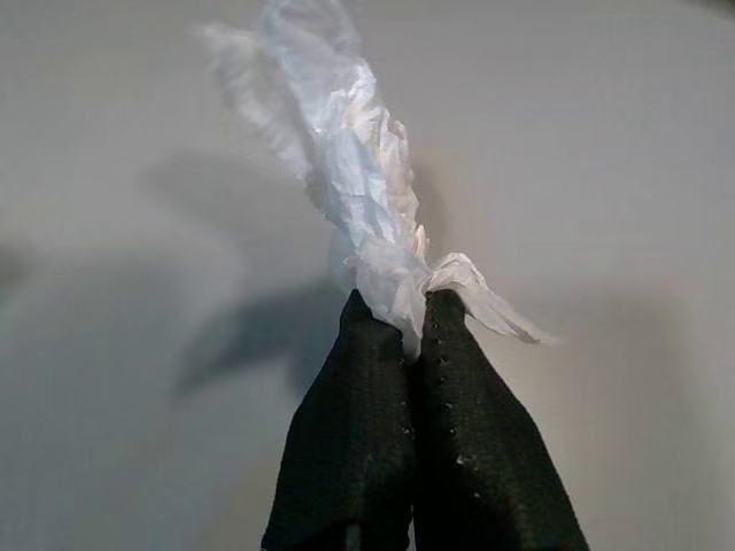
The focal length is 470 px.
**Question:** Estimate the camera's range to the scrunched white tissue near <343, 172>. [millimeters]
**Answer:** about 94 millimeters

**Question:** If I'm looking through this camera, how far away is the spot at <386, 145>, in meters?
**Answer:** about 0.102 meters

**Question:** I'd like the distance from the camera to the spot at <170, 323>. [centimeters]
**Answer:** about 12.5 centimeters

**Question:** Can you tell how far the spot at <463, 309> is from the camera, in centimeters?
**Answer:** about 8.1 centimeters

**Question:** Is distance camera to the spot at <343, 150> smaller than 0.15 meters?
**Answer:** yes

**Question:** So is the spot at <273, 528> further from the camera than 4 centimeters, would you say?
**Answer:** yes

